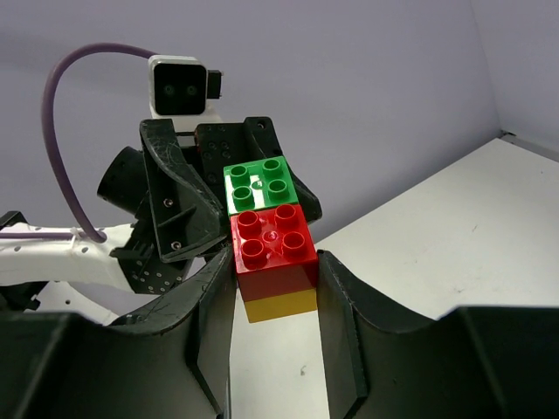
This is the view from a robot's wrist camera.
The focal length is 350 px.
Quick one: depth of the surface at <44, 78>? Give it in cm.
57.3 cm
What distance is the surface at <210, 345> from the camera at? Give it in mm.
91 mm
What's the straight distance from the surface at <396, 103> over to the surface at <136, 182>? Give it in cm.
57.8 cm
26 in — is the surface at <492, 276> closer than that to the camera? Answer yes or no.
Yes
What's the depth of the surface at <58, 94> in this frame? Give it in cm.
57.1 cm
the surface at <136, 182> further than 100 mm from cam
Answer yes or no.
Yes
